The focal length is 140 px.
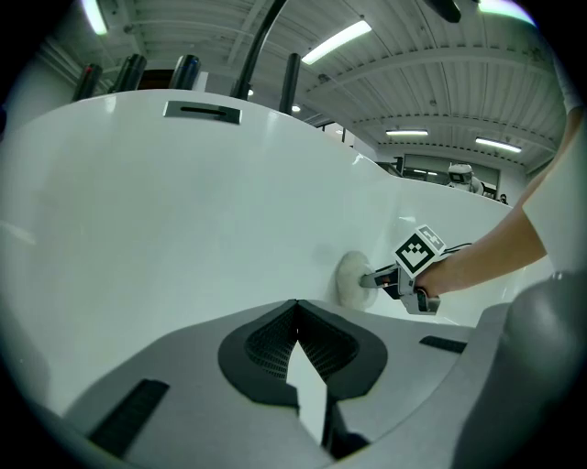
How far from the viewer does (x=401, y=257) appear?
0.20 metres

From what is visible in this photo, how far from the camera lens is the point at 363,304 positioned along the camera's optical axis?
11.64 inches

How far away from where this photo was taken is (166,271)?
0.464 ft

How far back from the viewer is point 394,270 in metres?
0.22

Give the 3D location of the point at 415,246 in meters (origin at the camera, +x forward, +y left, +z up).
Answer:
(0.185, -0.201, -0.022)

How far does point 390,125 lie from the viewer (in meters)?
2.70

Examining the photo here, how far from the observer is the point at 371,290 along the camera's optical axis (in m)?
0.30

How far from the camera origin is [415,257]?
0.595ft

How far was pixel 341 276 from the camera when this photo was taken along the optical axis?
31.4 cm

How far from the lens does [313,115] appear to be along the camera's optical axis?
294.2 centimetres
